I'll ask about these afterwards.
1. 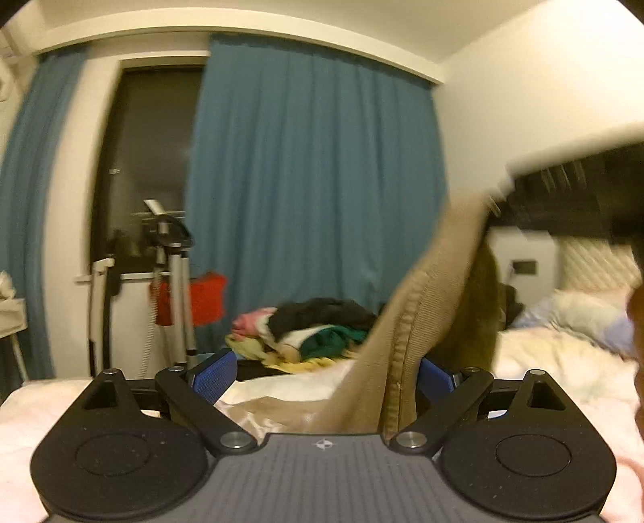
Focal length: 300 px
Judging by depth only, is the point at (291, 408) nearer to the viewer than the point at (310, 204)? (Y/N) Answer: Y
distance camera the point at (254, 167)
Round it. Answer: 1.5 metres
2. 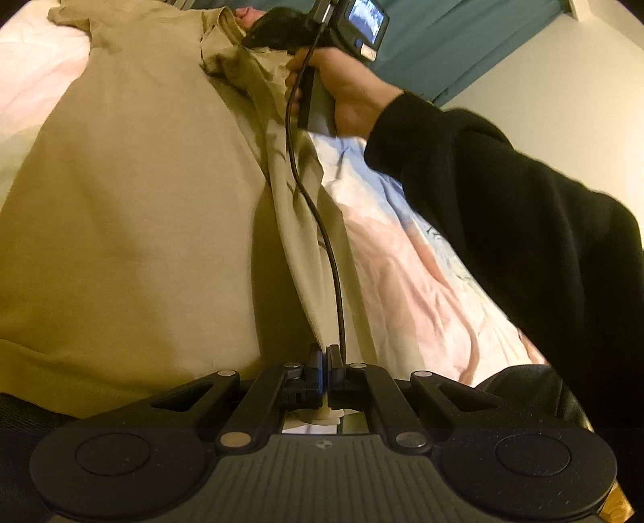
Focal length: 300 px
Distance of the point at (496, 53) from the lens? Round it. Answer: 1.3 metres
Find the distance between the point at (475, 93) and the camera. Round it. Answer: 1.5 metres
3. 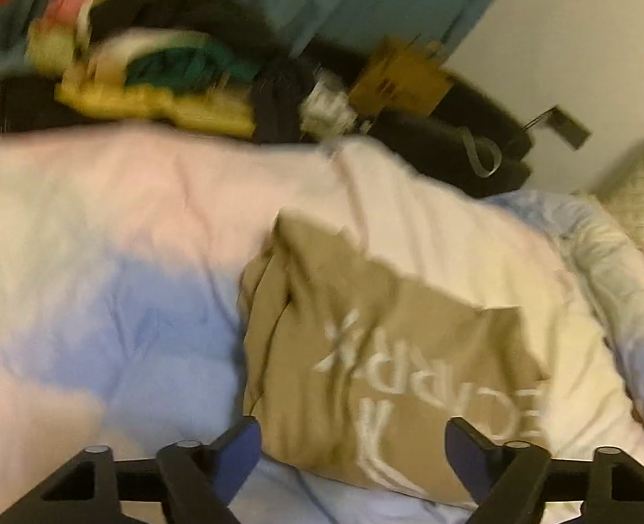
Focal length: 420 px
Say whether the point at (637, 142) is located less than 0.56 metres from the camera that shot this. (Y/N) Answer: N
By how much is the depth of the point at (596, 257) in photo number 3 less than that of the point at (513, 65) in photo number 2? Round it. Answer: 0.5 metres
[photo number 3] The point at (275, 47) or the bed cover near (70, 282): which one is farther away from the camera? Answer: The point at (275, 47)
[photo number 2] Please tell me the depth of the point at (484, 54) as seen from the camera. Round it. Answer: 1.3 metres
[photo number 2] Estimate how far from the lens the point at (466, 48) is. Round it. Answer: 1.3 metres
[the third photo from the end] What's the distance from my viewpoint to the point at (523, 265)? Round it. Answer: 1.5 metres
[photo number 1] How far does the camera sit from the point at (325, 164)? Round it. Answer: 1.7 metres
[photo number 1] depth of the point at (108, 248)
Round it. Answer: 1.5 metres
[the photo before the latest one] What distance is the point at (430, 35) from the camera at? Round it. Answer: 1.2 metres
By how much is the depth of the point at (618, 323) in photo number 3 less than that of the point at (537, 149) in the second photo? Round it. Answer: 0.6 metres
